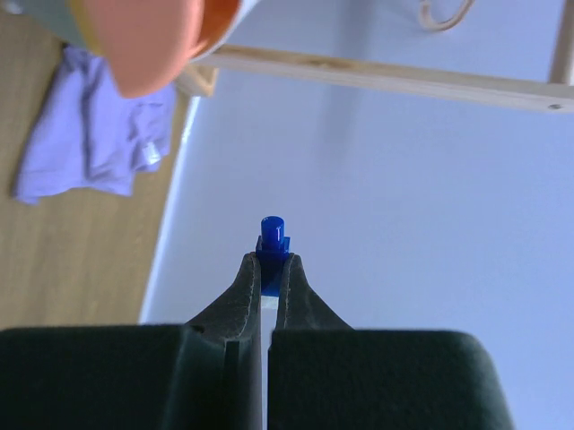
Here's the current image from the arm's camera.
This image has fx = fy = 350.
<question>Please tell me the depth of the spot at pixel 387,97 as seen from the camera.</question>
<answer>Maybe 25.7 inches.</answer>
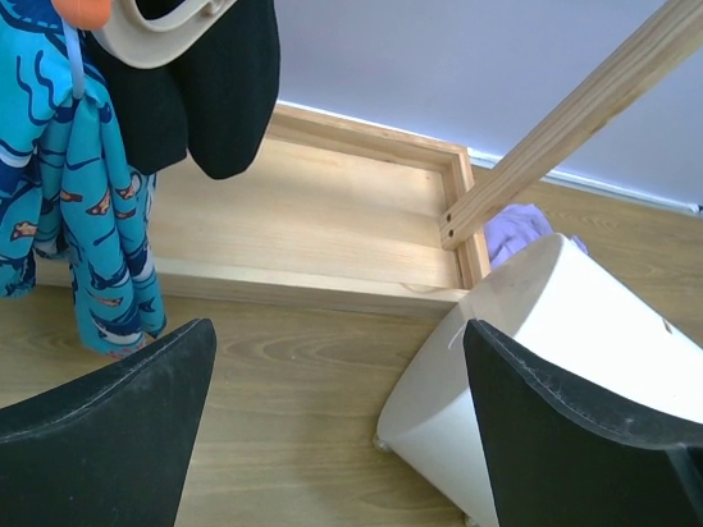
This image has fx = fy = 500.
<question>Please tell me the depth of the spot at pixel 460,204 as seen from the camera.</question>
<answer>Maybe 24.9 inches.</answer>
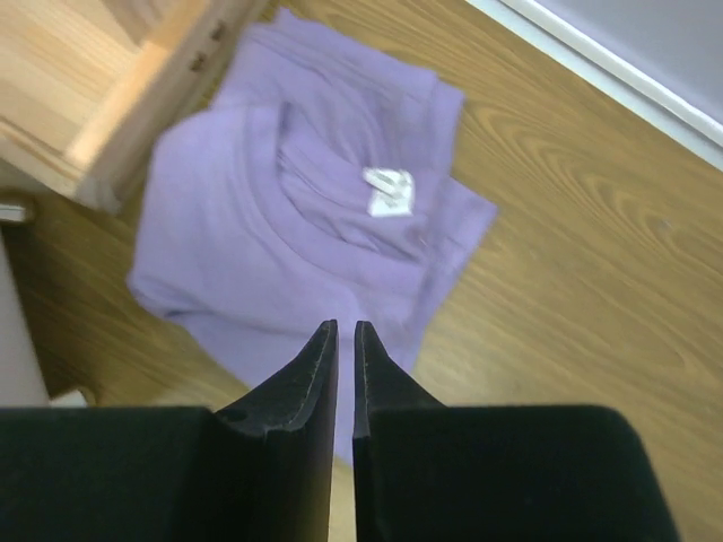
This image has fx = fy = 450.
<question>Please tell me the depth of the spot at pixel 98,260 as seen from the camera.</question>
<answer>Maybe 10.9 inches.</answer>
